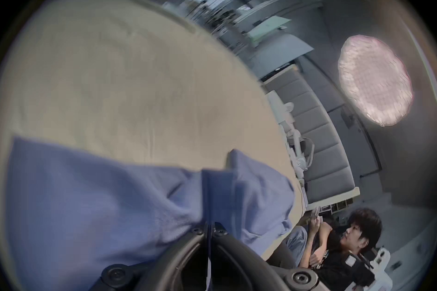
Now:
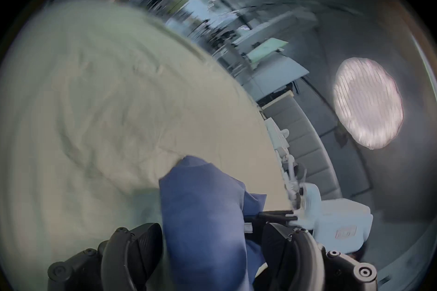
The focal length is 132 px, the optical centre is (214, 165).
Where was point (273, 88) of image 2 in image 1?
[276, 65]
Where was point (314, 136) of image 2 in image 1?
[321, 110]
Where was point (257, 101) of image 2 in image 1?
[261, 78]
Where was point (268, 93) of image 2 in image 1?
[271, 71]
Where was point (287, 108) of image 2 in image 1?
[291, 82]
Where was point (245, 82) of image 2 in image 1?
[247, 61]
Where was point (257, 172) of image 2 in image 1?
[253, 139]
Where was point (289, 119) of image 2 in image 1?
[293, 92]
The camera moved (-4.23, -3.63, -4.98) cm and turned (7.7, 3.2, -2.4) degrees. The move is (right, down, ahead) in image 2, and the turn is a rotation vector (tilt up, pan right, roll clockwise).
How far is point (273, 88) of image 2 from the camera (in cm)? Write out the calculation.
Match in image 1: (276, 65)
Lens distortion: too large to triangulate
Depth ≈ 244.2 cm
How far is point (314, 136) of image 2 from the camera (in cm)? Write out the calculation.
Match in image 1: (321, 110)
Lens distortion: too large to triangulate
Depth ≈ 82.2 cm
